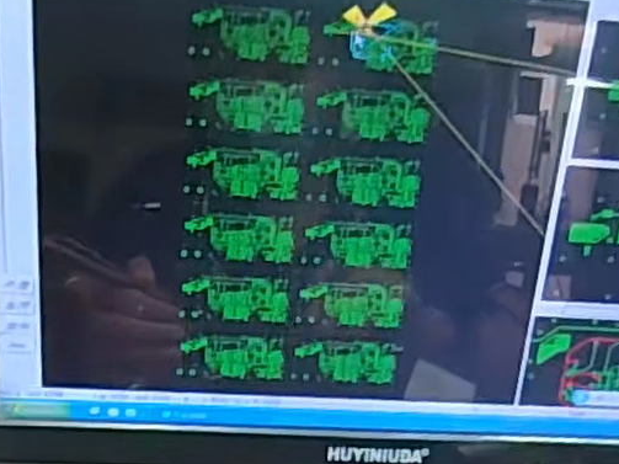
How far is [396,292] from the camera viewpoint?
450 mm

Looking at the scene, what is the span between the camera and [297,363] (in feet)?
1.50

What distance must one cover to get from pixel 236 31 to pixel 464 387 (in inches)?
16.89

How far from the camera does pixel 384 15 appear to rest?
414 mm

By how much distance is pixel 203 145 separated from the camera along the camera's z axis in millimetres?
422

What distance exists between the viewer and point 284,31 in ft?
1.35

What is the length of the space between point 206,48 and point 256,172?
0.205ft

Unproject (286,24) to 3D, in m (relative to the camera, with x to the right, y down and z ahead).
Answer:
(-0.011, -0.095, 0.410)

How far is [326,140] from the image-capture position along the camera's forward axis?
42.7 cm

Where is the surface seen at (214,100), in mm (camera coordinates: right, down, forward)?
(-45, -62, 417)

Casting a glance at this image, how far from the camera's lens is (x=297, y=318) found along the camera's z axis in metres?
0.45

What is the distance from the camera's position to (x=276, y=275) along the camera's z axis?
17.45 inches

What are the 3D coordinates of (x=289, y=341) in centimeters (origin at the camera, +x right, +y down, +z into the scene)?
(-1.1, 5.9, 45.4)

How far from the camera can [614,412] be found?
0.48m
